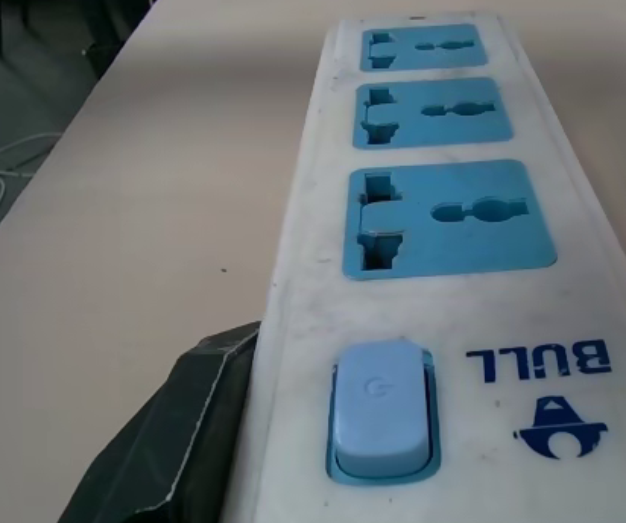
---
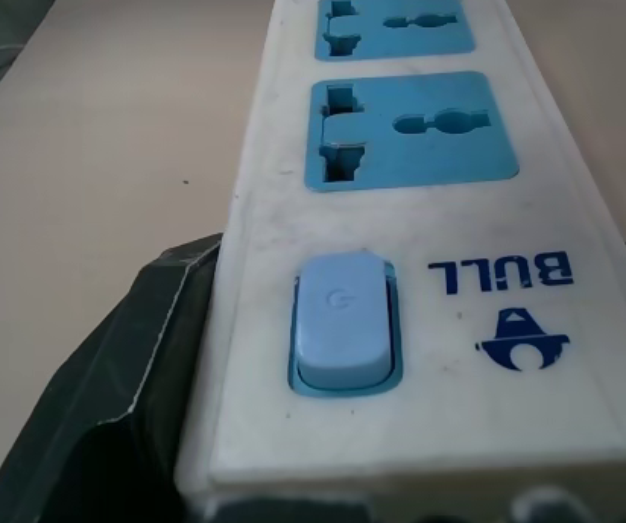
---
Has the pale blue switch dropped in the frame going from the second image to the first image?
Yes
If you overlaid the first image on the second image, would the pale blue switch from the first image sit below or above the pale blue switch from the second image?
Below
